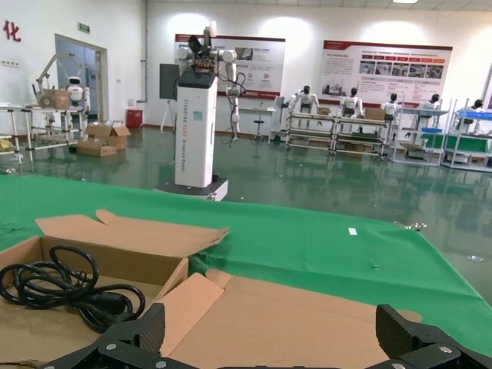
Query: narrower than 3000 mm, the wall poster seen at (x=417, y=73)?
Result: Yes.
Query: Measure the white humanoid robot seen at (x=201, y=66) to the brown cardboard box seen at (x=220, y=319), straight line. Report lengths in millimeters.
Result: Going straight from the white humanoid robot seen at (x=201, y=66) to the brown cardboard box seen at (x=220, y=319) covers 2513 mm.
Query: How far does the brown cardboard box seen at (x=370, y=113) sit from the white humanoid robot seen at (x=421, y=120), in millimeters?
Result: The distance from the white humanoid robot seen at (x=421, y=120) to the brown cardboard box seen at (x=370, y=113) is 968 mm.
